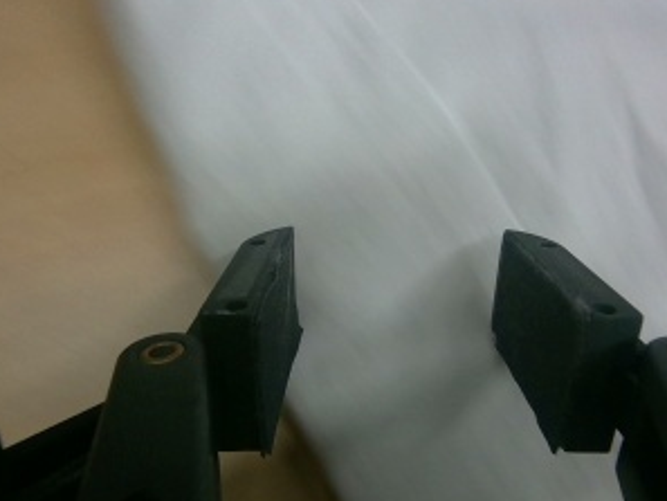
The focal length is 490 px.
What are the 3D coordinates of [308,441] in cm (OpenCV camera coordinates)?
(-0.5, 4.0, 10.1)

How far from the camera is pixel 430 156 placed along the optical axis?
5.28 inches

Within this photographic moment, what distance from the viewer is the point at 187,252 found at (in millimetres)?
120

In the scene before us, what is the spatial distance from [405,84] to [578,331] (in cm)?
9.5

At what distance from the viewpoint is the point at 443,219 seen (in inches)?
5.00

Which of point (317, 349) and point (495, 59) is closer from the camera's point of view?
point (317, 349)

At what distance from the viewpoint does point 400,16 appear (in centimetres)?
15.5

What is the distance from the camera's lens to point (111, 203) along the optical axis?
0.14 metres

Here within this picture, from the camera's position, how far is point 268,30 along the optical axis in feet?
0.47

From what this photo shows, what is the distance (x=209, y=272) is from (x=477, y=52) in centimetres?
10.9

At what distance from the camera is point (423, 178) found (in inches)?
5.15

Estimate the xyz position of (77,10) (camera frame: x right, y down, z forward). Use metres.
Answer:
(-0.081, -0.076, 0.157)

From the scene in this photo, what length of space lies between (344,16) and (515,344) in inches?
4.39

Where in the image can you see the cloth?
(551, 120)

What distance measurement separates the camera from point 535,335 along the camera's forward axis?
8.6 cm

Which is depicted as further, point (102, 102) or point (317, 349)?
point (102, 102)

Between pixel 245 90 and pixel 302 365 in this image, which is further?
pixel 245 90

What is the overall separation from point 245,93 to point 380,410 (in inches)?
3.46
